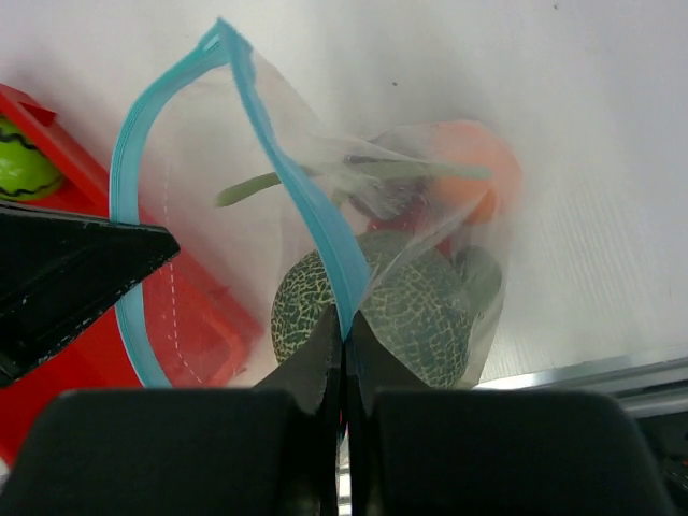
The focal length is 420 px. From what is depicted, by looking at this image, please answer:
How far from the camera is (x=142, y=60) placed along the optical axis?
1.465ft

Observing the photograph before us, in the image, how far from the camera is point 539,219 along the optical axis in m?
0.35

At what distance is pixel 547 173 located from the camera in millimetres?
351

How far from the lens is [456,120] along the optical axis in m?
0.37

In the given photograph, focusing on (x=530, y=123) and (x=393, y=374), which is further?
(x=530, y=123)

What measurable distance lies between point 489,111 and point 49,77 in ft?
1.60

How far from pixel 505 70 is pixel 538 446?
38.7 centimetres

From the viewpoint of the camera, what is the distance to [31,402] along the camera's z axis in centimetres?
47.6

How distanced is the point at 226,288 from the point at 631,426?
16.62 inches

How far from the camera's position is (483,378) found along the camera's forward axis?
374 millimetres

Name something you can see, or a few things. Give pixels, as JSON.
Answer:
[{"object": "zipper", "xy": [313, 215]}]

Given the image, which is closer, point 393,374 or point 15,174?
point 393,374

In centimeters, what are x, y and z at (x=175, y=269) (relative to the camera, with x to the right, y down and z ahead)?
(-16.5, 0.6, 40.1)

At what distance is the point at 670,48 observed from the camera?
324 millimetres

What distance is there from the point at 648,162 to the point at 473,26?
183 millimetres

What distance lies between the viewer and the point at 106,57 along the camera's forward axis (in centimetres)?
45.8

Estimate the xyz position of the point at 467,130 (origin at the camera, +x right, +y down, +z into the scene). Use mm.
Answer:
(103, -115, 365)

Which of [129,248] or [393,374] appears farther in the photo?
[129,248]
